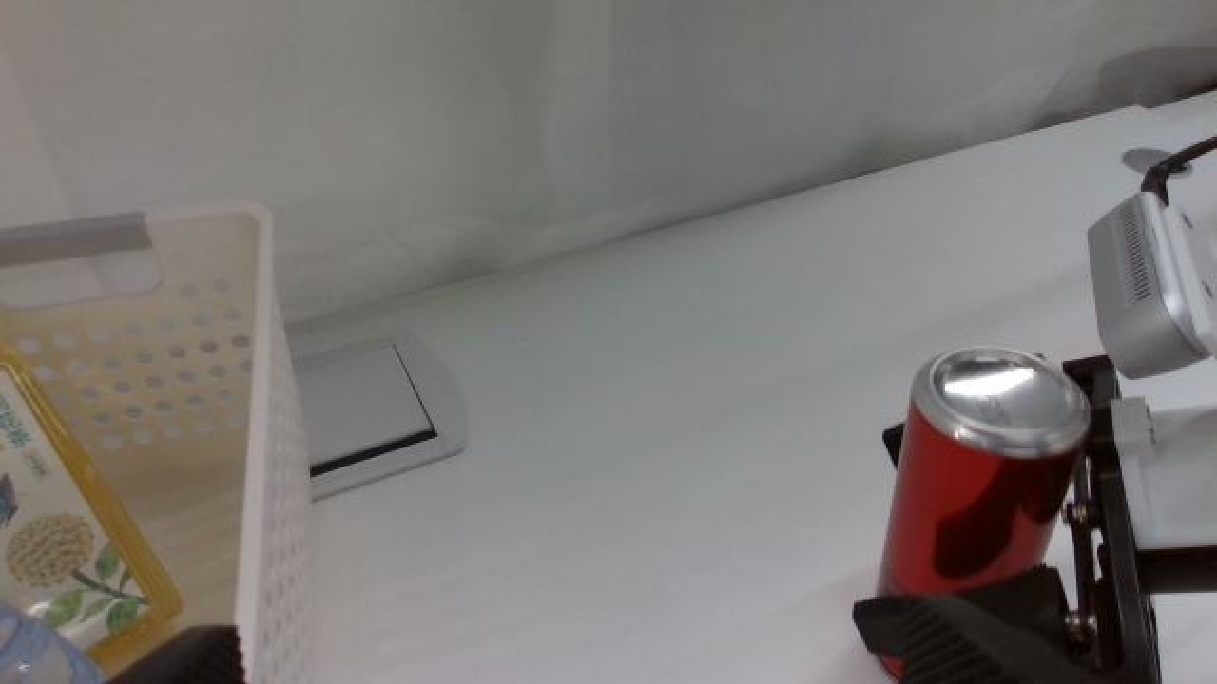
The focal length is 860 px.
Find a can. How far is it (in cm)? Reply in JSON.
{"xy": [974, 483], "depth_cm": 27.6}
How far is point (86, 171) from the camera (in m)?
0.44
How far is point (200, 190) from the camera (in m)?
0.47
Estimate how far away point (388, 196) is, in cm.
52.3
